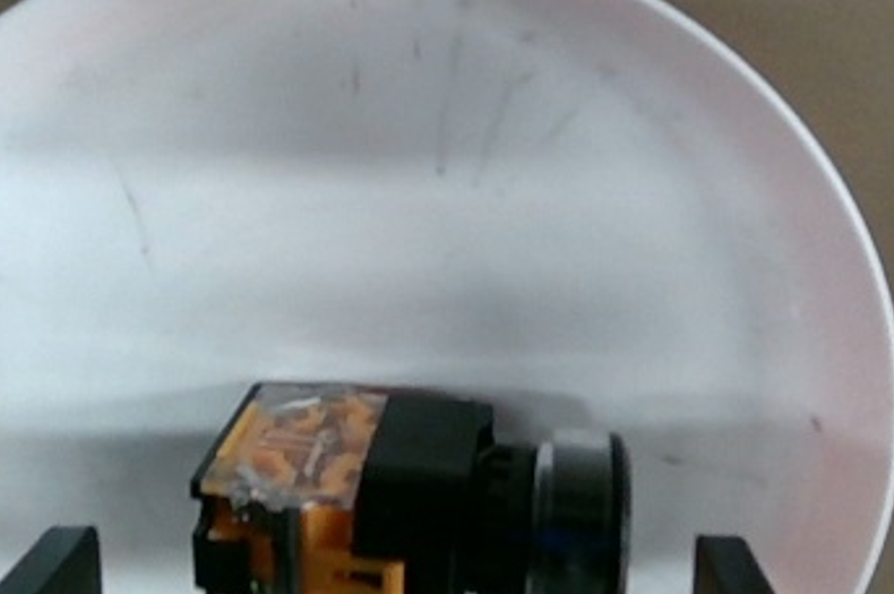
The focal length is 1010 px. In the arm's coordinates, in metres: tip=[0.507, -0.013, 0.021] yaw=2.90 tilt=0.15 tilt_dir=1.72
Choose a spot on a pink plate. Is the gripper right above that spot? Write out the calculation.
Pink plate: at (24, 214)
Spot straight below the gripper: (406, 558)
Gap right in the picture ≈ -0.062 m
Gap up in the picture ≈ 0.053 m
Picture right, in the arm's axes = (cos(yaw), sin(yaw)) = (cos(2.90), sin(2.90)) = (-0.971, 0.239)
Picture up, in the arm's axes = (-sin(yaw), cos(yaw)) = (-0.239, -0.971)
Move = gap right · picture right + gap up · picture up = -0.062 · (-0.971, 0.239) + 0.053 · (-0.239, -0.971) = (0.048, -0.066) m
New position = tip + move = (0.507, -0.013) + (0.048, -0.066) = (0.555, -0.079) m
Distance to move = √(0.048² + (-0.066)²) = 0.082 m
Lined up (within 0.02 m)? 0.082 ≥ 0.02, so no
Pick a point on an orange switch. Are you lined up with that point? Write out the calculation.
Orange switch: at (405, 517)
Spot straight below the gripper: (406, 558)
Gap right in the picture ≈ 0.000 m
Gap up in the picture ≈ 0.012 m
Picture right, in the arm's axes = (cos(yaw), sin(yaw)) = (cos(2.90), sin(2.90)) = (-0.971, 0.239)
Picture up, in the arm's axes = (-sin(yaw), cos(yaw)) = (-0.239, -0.971)
Move = gap right · picture right + gap up · picture up = 0.000 · (-0.971, 0.239) + 0.012 · (-0.239, -0.971) = (-0.003, -0.012) m
New position = tip + move = (0.507, -0.013) + (-0.003, -0.012) = (0.504, -0.025) m
Distance to move = √((-0.003)² + (-0.012)²) = 0.012 m
Lined up (within 0.02 m)? 0.012 < 0.02, so yes
